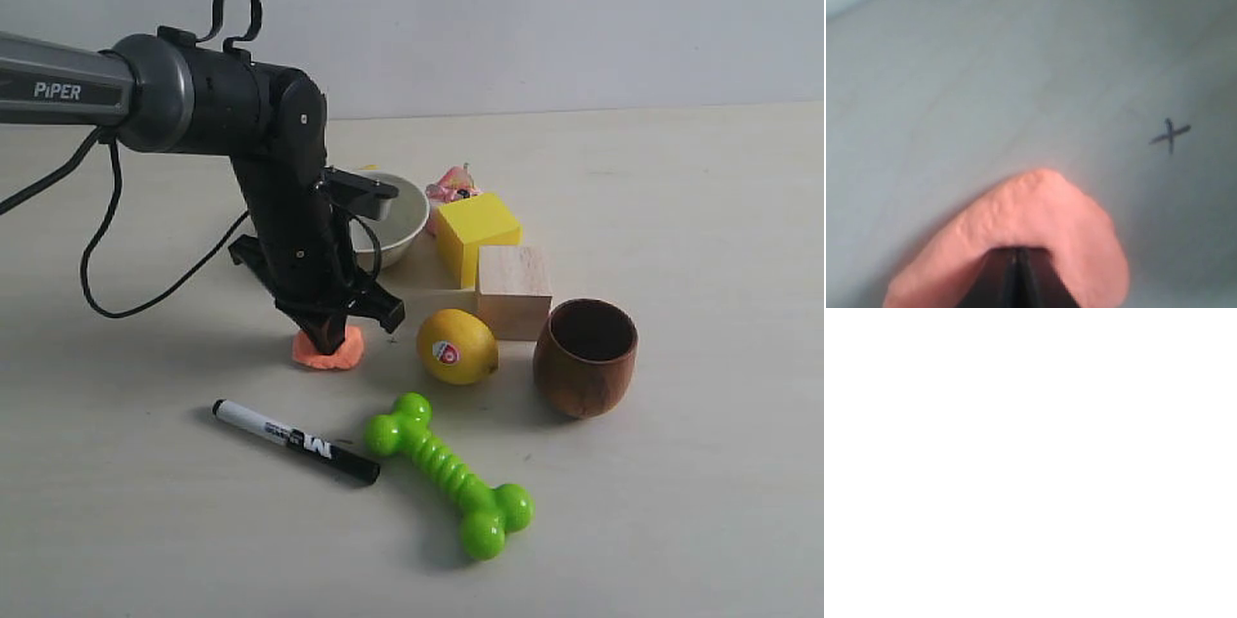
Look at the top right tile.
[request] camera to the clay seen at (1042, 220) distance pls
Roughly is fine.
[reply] The camera is 0.10 m from the clay seen at (1042, 220).
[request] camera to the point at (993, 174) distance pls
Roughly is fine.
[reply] The camera is 0.10 m from the point at (993, 174).
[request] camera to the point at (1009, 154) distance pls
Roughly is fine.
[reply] The camera is 0.10 m from the point at (1009, 154).
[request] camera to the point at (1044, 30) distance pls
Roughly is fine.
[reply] The camera is 0.09 m from the point at (1044, 30).
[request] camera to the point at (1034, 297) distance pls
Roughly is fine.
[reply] The camera is 0.09 m from the point at (1034, 297).
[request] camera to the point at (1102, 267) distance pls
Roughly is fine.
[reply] The camera is 0.11 m from the point at (1102, 267).
